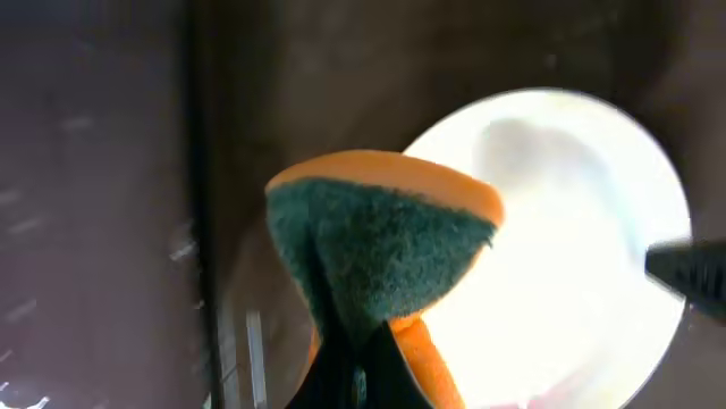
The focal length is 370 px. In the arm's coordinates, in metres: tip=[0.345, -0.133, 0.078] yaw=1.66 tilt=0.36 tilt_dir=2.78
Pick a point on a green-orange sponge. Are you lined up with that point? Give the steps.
Green-orange sponge: at (380, 245)
Spot straight below the gripper: (333, 252)
Offset right in the image ≈ 0.003 m
Offset up in the image ≈ 0.025 m
Image right, in the arm's axes = (cos(yaw), sin(yaw)) = (cos(1.66), sin(1.66)) = (-0.089, 0.996)
Image up, in the arm's axes = (-sin(yaw), cos(yaw)) = (-0.996, -0.089)
Move = offset right × image right + offset up × image up = 0.003 × (-0.089, 0.996) + 0.025 × (-0.996, -0.089) = (-0.025, 0.001) m
Target = tip + move = (0.345, -0.133) + (-0.025, 0.001) = (0.320, -0.132) m
Distance to move = √((-0.025)² + 0.001²) = 0.025 m
Lined up (within 0.02 m)? 0.025 ≥ 0.02, so no
